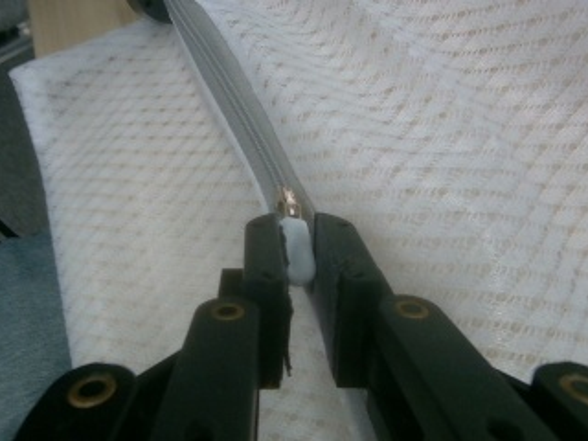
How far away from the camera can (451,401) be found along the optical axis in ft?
0.170

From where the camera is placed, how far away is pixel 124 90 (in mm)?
164

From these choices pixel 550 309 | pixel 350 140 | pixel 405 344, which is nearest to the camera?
pixel 405 344

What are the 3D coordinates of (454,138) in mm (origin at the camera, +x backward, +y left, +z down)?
(-134, -52, -27)

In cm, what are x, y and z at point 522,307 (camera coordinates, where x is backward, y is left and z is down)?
(-11.8, -6.4, 2.5)

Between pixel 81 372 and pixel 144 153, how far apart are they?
112 mm

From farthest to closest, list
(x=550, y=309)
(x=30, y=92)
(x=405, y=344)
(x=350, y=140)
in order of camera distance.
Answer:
(x=30, y=92) → (x=350, y=140) → (x=550, y=309) → (x=405, y=344)

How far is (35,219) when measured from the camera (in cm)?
95.6

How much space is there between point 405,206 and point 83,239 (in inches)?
4.64

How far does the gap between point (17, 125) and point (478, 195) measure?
125.7 cm

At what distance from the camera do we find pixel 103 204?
0.492ft

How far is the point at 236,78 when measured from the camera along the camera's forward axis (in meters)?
0.146

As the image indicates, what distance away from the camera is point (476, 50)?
0.141 metres

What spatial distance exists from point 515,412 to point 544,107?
0.371 feet

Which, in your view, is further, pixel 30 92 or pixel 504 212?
pixel 30 92

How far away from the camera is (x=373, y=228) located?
0.430 feet

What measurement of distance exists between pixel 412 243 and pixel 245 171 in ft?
0.196

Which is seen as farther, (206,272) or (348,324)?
(206,272)

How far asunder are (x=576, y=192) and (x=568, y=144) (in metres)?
0.015

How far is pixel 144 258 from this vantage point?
0.465ft

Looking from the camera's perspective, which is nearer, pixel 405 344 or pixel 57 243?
pixel 405 344

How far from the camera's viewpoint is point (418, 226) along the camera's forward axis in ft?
0.423

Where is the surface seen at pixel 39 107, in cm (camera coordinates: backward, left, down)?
(-16.3, 11.0, -4.9)
